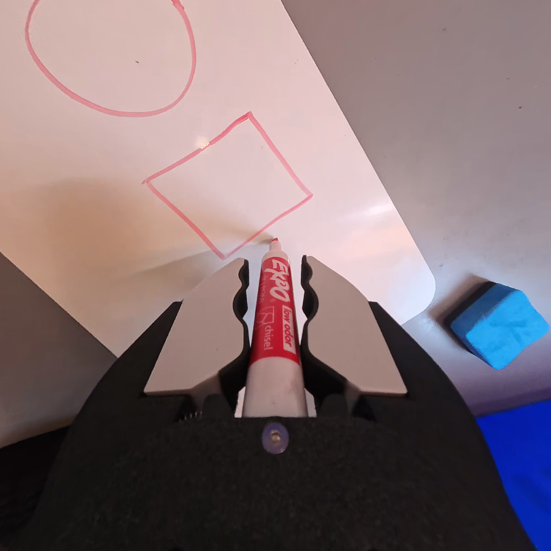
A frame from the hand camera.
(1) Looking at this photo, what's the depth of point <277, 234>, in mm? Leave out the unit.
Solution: 162
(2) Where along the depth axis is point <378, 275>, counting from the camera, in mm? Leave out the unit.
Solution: 175
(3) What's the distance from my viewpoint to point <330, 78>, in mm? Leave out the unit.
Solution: 141
